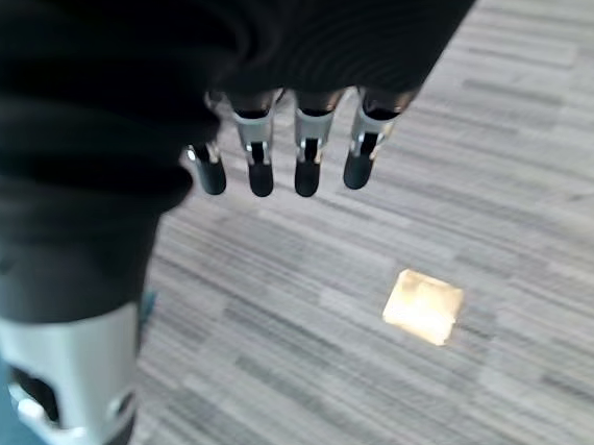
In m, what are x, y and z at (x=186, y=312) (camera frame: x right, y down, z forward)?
(-0.235, 0.190, 0.680)

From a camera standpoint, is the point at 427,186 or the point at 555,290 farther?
the point at 427,186

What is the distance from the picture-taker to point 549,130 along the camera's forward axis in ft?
2.440

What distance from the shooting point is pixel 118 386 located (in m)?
0.067

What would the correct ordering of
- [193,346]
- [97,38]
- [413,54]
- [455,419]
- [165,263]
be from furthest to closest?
[165,263] → [193,346] → [455,419] → [413,54] → [97,38]

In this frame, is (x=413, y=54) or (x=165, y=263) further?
(x=165, y=263)

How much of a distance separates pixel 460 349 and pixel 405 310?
108mm

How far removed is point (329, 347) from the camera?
1.992 feet

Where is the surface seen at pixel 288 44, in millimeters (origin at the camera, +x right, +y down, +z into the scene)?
(-2, -37, 70)

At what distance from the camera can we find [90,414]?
0.208ft

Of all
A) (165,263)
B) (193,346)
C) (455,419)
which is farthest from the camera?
(165,263)

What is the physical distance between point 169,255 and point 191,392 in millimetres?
301

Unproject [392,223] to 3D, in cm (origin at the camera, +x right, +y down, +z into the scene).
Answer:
(20.0, 0.3, 70.1)

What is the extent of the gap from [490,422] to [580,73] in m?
0.800

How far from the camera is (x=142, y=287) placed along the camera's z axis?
68 millimetres

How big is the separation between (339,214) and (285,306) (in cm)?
23.5

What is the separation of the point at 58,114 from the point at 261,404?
2.088ft

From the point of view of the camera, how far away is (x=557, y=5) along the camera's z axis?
0.905m

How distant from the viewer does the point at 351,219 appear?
0.721 m

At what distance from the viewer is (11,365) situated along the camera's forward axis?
0.059 meters

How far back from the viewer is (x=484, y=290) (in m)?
0.614

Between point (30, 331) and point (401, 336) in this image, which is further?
point (401, 336)

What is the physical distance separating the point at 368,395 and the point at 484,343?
220mm
